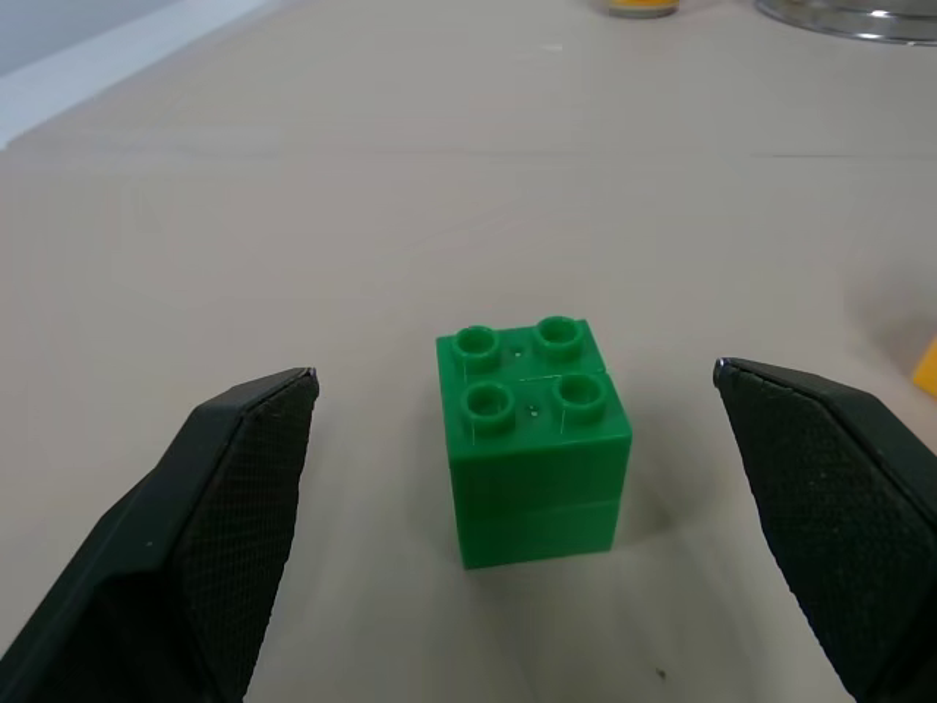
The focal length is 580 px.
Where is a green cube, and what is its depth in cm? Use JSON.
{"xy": [530, 438], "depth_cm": 10.0}
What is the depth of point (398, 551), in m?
0.122
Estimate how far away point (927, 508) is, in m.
0.058
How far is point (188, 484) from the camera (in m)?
0.063
